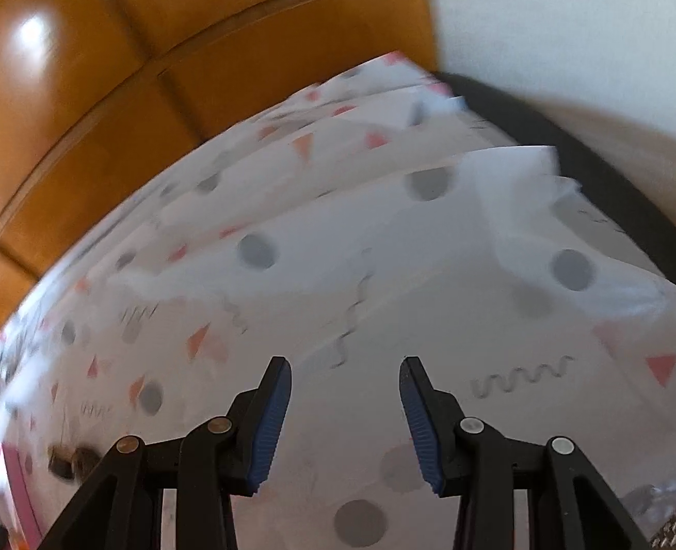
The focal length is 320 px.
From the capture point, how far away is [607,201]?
20.5 centimetres

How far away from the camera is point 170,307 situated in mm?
273

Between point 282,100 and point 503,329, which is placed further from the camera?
point 282,100

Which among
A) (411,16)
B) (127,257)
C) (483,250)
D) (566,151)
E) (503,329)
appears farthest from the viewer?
(411,16)

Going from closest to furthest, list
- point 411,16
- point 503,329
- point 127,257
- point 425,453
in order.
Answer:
point 425,453 → point 503,329 → point 127,257 → point 411,16

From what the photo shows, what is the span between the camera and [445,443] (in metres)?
0.069

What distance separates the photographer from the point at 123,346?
26.7 centimetres

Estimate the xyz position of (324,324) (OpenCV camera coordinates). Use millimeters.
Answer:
(-9, 34, 217)

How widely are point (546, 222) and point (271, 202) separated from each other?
24.4 cm

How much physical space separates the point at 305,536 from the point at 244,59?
47.1 centimetres

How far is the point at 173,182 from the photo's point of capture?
37.0cm

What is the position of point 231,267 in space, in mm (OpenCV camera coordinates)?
(-86, -6, 247)

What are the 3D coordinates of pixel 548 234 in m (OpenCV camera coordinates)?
(0.151, -0.030, 0.191)

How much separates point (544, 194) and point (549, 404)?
0.154m

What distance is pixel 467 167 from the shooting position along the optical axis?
18.3cm

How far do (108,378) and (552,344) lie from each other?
15.34 inches

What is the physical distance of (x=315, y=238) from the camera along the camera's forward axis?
22.5cm

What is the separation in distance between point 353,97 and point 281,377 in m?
0.320

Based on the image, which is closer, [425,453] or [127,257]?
[425,453]

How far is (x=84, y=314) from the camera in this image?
299mm

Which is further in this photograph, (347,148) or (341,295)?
(347,148)

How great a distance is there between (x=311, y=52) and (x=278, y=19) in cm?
6.9

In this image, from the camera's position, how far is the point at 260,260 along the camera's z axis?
9.41 inches
